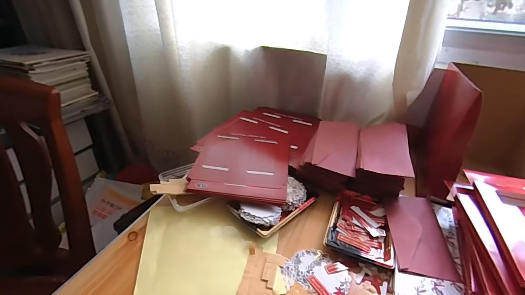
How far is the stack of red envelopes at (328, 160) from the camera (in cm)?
62.5
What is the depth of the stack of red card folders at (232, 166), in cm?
63.2
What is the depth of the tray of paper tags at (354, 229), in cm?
51.3
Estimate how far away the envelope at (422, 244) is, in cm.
48.9
